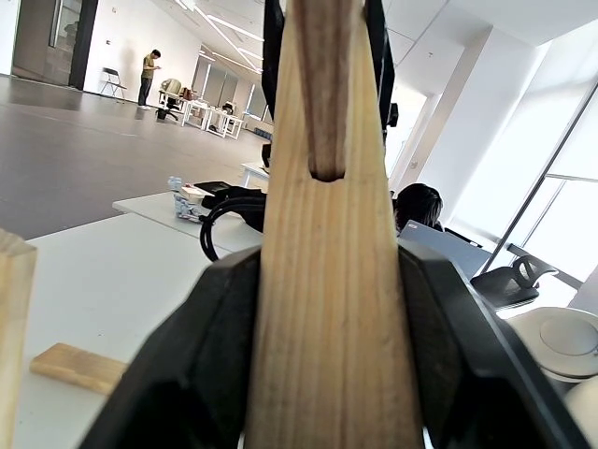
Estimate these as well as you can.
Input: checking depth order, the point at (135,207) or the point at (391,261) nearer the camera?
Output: It looks like the point at (391,261) is nearer.
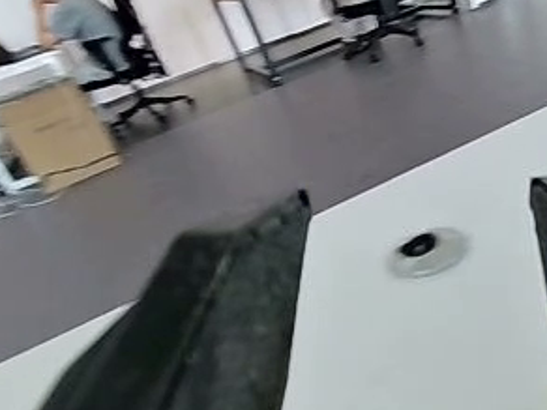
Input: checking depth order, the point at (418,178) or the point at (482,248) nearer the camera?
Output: It looks like the point at (482,248) is nearer.
